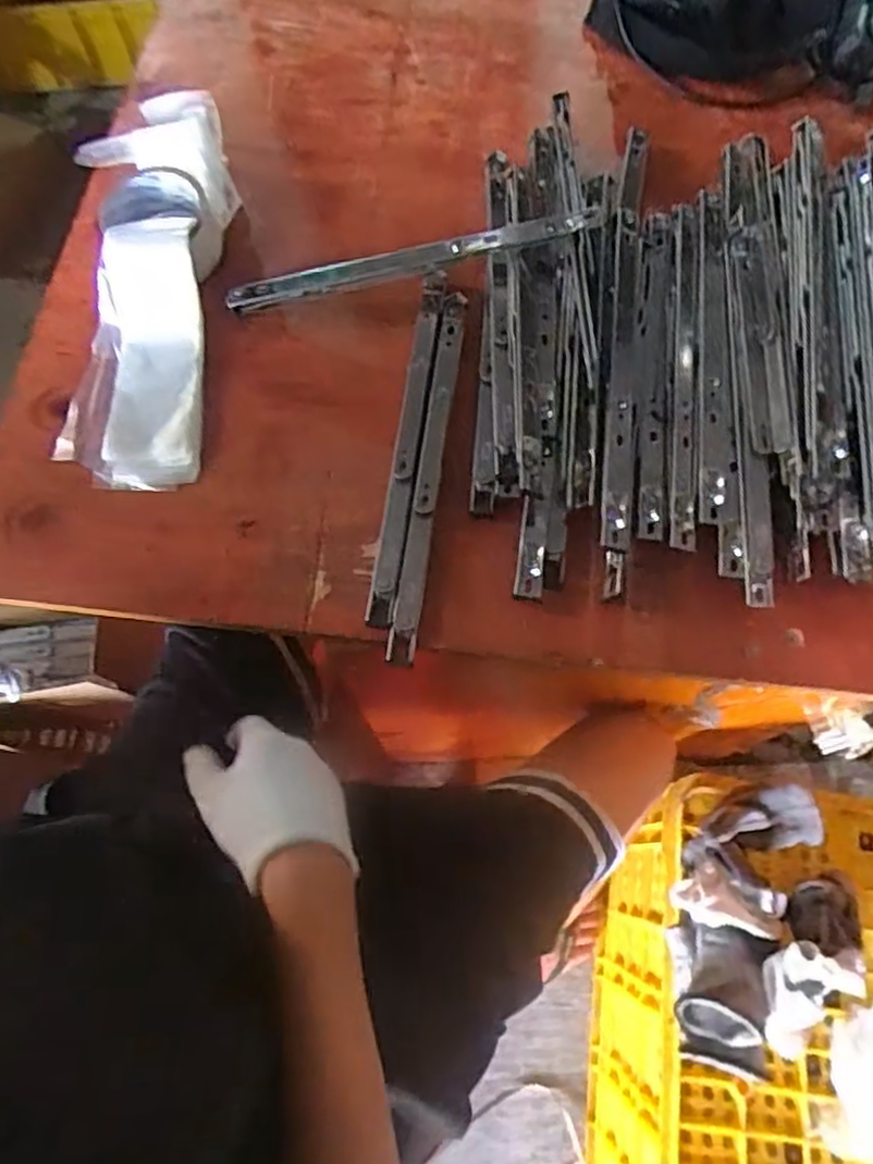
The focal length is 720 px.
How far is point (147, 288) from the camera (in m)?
0.547
